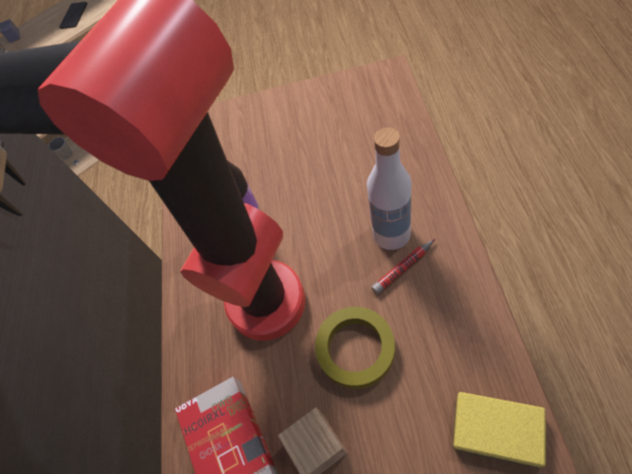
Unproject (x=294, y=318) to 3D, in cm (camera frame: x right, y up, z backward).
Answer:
(-3.2, -12.0, -68.1)

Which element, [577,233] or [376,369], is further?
[577,233]

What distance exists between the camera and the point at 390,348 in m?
0.637

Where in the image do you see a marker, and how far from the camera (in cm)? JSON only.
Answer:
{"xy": [400, 268], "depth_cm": 70.3}

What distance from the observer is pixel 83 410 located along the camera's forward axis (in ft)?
3.030

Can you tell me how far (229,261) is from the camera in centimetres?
52.0

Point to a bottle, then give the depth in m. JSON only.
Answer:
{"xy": [389, 193], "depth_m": 0.610}

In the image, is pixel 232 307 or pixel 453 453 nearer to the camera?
pixel 453 453

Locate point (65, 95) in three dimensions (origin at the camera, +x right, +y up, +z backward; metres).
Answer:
(-0.152, 0.086, -0.283)

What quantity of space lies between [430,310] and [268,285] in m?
0.240

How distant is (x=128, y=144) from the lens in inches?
12.10

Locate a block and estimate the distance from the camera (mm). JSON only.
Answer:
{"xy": [312, 443], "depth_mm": 562}

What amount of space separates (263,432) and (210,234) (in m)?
0.321

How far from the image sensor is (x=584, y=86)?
187.7 centimetres

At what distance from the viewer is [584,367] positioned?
4.483ft

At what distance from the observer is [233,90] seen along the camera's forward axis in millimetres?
2214

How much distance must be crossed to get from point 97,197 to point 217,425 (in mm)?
781

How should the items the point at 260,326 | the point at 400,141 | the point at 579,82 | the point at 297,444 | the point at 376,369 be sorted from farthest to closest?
the point at 579,82
the point at 400,141
the point at 260,326
the point at 376,369
the point at 297,444

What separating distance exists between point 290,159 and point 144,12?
0.566 metres

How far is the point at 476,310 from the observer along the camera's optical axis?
66.7 cm
